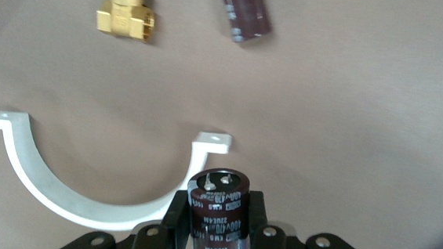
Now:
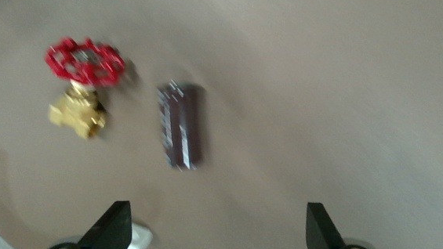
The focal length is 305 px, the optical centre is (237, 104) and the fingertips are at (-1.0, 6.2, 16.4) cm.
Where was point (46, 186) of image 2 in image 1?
[106, 114]
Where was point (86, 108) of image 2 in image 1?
[136, 1]
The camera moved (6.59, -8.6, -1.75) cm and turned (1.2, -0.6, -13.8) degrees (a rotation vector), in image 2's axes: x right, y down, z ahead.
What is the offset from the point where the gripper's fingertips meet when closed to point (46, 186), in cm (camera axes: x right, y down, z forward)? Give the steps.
In image 1: (106, 114)
Lens distortion: small
Corrected for the turn = (106, 114) rotated by (-1.2, 0.6, 13.8) degrees = (110, 89)
Parallax in y = 89 - 186 = -97 px
Pixels from centre = 89 - 104 = -15 px
Depth = (focal length · move down - pixels from centre · move ahead) / parallax = (305 · (-8.6) - (-15) · (-1.75)) / (-97) = (-2623 - 26.25) / (-97) = -2649.25 / (-97) = 27.3 cm
Right of the camera ≈ -17.3 cm
Down from the camera ≈ 7.5 cm
Offset = (right, down, depth) - fingertips = (-17.3, 7.5, 27.3) - (-1.0, 6.2, 16.4) = (-16.3, 1.3, 10.9) cm
Between the fingers? no
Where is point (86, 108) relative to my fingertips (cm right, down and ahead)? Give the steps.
In image 1: (136, 1)
Lens distortion: small
Corrected for the turn = (136, 1) rotated by (-1.2, 0.6, 13.8) degrees = (167, -12)
Parallax in y = -12 - 108 = -120 px
Pixels from centre = -12 - 104 = -116 px
Depth = (focal length · move down - pixels from centre · move ahead) / parallax = (305 · (-8.6) - (-116) · (-1.75)) / (-120) = (-2623 - 203) / (-120) = -2826 / (-120) = 23.6 cm
Right of the camera = (x - centre x) · depth / focal length = (86 - 237) · 23.6 / 305 = -11.7 cm
Down from the camera = (y - centre y) · depth / focal length = (108 - 104) · 23.6 / 305 = 0.3 cm
Offset = (right, down, depth) - fingertips = (-11.7, 0.3, 23.6) - (-1.0, 6.2, 16.4) = (-10.7, -5.9, 7.2) cm
Between the fingers? no
